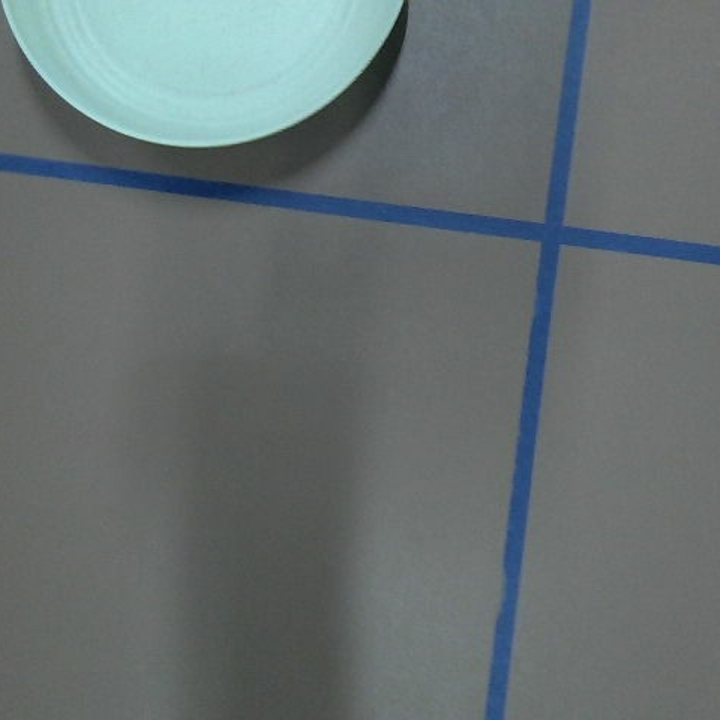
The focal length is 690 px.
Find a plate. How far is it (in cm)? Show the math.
Location: (191, 74)
Opposite edges: (39, 73), (360, 73)
Span in the image = 360 - 39 = 321 px
True span ~ 17.0 cm
Distance = focal length * true span / span in the image = 690 * 17.0 / 321 = 36.5 cm
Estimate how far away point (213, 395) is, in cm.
38.6
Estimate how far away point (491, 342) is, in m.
0.380
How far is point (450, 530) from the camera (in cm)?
37.6
